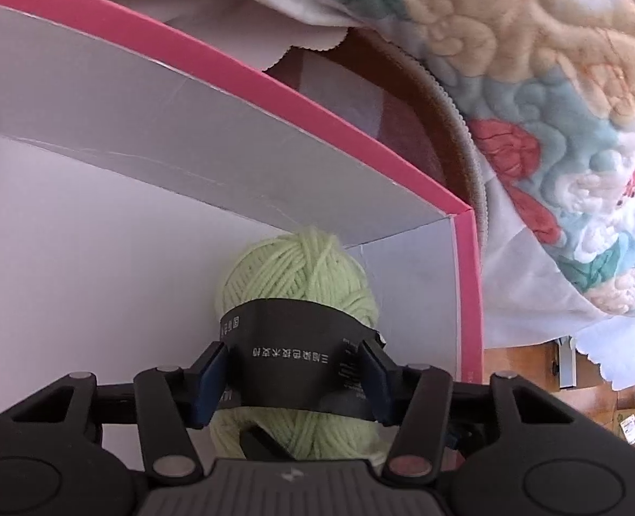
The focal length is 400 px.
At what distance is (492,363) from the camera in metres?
0.472

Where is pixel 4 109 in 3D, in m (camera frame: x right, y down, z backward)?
(-0.136, -0.066, -0.127)

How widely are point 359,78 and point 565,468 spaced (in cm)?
21.6

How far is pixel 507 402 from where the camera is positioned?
7.8 centimetres

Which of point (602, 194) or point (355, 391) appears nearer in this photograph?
point (355, 391)

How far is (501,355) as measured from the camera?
0.497m

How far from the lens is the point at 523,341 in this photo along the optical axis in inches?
14.03

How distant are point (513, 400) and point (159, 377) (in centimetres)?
8.5

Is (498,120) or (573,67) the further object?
(498,120)

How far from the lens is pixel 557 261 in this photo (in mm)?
241

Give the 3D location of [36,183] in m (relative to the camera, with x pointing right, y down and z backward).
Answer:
(-0.137, -0.037, -0.160)

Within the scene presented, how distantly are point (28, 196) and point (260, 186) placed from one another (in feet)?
0.389

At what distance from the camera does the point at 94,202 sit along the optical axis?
180 millimetres

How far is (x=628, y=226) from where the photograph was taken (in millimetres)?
212

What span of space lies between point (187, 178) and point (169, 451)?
0.509 ft

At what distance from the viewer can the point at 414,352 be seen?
22.0 centimetres

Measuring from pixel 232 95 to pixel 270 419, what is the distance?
0.114 m

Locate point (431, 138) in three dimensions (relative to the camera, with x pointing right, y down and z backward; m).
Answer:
(0.063, -0.065, -0.208)

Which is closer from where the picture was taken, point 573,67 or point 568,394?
point 573,67

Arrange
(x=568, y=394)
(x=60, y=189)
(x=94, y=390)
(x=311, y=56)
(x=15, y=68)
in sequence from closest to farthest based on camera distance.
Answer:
(x=94, y=390) → (x=15, y=68) → (x=60, y=189) → (x=311, y=56) → (x=568, y=394)

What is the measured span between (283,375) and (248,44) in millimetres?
161

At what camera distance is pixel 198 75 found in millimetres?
123

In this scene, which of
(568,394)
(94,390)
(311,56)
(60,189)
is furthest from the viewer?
(568,394)
